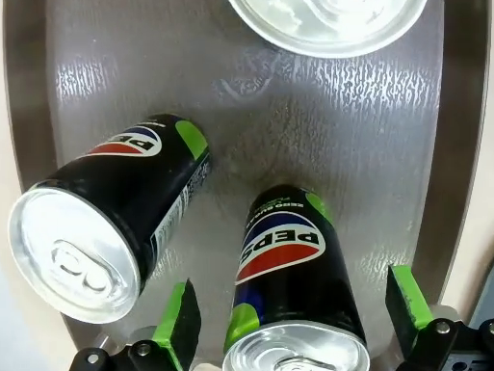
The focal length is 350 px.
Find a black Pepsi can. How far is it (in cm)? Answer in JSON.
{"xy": [293, 298], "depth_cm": 10.9}
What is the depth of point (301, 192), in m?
0.20
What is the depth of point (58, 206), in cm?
9.2
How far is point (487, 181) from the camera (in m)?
0.21
